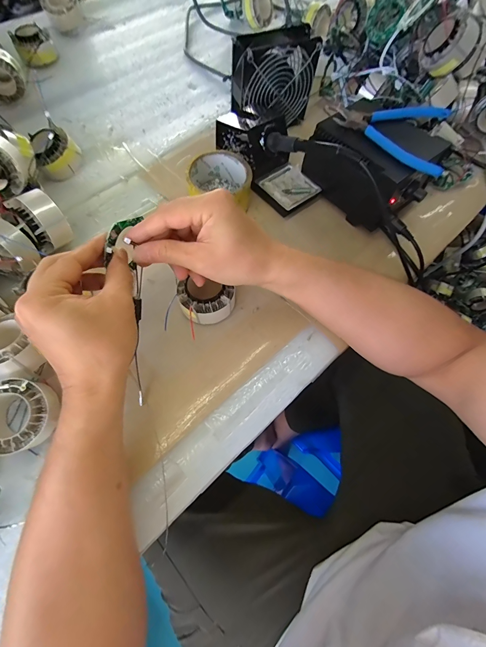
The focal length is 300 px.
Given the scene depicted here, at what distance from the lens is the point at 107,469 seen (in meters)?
0.23

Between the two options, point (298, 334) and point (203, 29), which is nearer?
point (298, 334)

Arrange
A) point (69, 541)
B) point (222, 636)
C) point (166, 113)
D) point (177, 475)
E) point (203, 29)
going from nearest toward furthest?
point (69, 541) < point (177, 475) < point (222, 636) < point (166, 113) < point (203, 29)

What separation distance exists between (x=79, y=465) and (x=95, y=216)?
338 mm

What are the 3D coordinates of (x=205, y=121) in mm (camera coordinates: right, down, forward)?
(-63, -340, 507)

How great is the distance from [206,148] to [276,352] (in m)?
0.35

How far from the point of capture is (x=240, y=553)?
411mm

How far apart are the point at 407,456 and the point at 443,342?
0.935 ft

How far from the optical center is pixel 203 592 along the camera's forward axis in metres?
0.39

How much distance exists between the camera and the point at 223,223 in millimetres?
254

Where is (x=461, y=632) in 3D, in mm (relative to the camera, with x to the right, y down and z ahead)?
(155, 219, 213)

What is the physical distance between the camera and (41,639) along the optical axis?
19.2cm

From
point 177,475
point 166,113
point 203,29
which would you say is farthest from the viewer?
point 203,29

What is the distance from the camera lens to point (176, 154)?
0.47 metres

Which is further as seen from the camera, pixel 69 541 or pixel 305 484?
pixel 305 484

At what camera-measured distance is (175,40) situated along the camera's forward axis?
0.62 metres

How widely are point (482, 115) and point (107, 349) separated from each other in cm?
67.2

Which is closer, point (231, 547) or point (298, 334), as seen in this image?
point (298, 334)

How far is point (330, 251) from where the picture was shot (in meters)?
0.42

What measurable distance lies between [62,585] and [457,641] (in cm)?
27.7

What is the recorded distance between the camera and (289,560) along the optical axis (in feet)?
1.35

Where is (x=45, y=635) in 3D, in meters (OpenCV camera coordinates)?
(-0.126, 0.199, 0.192)

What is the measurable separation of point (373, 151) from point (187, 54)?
464 millimetres
